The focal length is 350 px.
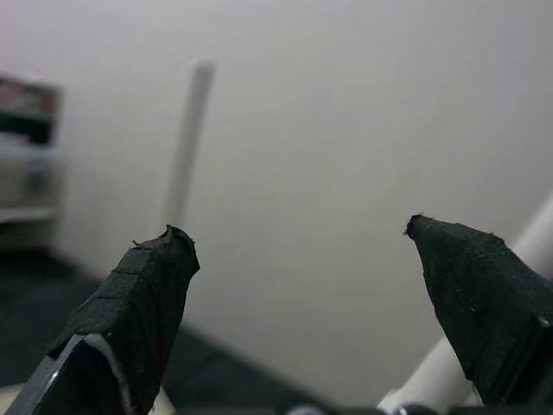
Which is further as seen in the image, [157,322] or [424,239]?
[424,239]

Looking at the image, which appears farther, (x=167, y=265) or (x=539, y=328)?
(x=167, y=265)

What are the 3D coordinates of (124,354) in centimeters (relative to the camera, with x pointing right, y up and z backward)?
(-2.8, -2.7, -6.4)

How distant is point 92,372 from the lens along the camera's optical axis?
0.060 meters

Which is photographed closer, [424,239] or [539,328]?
[539,328]

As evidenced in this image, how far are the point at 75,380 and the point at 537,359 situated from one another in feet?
0.257

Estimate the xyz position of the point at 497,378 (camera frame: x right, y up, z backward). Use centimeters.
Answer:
(4.3, -3.4, -6.9)

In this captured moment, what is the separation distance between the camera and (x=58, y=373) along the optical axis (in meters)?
0.055

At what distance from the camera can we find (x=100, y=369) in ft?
0.200

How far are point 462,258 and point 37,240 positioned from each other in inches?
36.84

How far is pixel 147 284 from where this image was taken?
0.072 metres

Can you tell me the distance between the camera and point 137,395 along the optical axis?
69mm

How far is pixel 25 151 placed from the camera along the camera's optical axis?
0.803 m

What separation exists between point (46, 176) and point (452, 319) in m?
0.916

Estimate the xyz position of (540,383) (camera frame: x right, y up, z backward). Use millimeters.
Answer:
(45, -31, -61)

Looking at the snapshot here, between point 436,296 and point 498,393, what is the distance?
0.027 metres

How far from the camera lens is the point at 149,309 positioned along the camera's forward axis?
0.233 ft

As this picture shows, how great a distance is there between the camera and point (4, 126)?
2.638 ft

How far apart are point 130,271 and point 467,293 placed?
2.94 inches

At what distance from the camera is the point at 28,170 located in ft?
2.635

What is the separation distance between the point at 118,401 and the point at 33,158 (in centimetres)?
92.0
